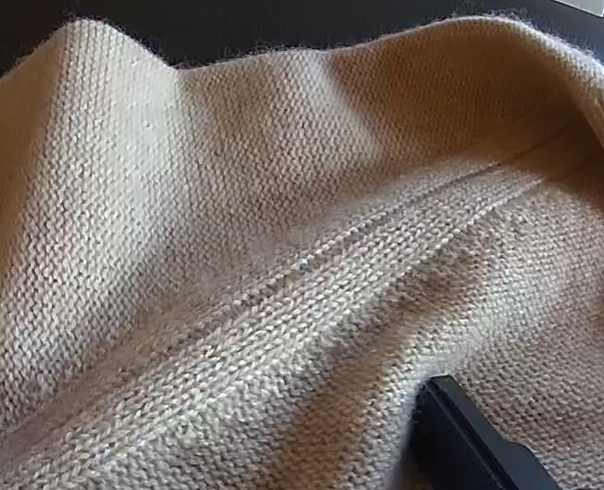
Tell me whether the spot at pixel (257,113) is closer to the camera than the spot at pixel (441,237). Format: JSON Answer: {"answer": false}
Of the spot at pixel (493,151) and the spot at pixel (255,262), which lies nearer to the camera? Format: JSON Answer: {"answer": "spot at pixel (255,262)"}
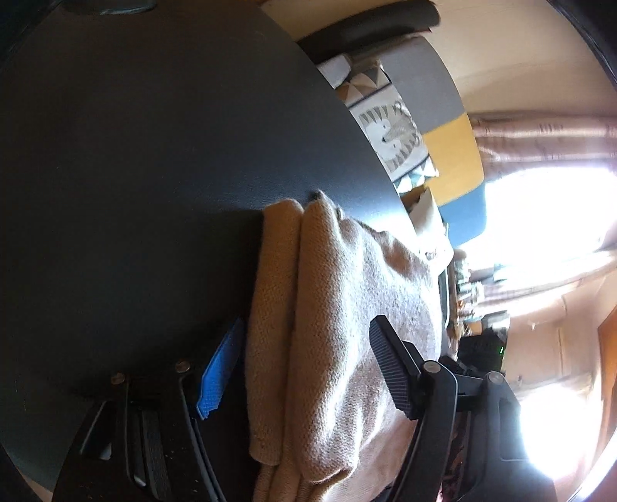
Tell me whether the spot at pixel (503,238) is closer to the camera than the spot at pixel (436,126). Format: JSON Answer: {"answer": false}
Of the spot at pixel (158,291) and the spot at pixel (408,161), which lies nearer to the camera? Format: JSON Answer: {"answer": "spot at pixel (158,291)"}
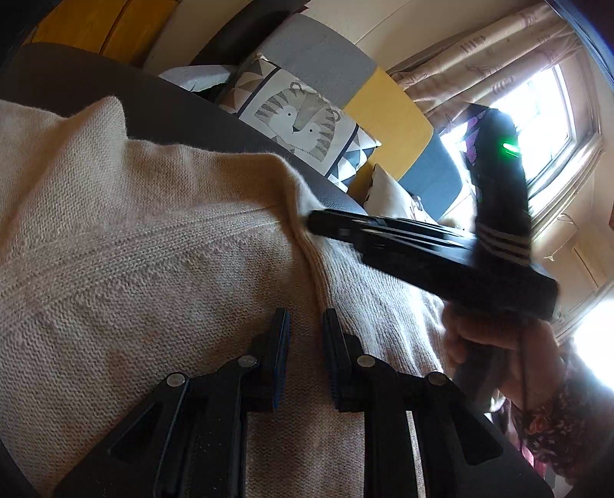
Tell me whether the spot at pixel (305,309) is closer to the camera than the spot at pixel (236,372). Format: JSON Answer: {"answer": false}
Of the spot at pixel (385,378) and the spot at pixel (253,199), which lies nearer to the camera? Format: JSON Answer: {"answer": "spot at pixel (385,378)"}
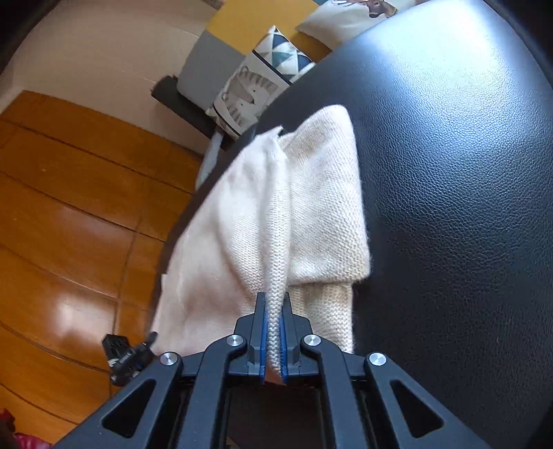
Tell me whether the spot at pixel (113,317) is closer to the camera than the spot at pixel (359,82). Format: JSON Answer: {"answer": false}
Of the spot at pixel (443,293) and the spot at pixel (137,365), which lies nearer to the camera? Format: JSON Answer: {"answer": "spot at pixel (443,293)"}
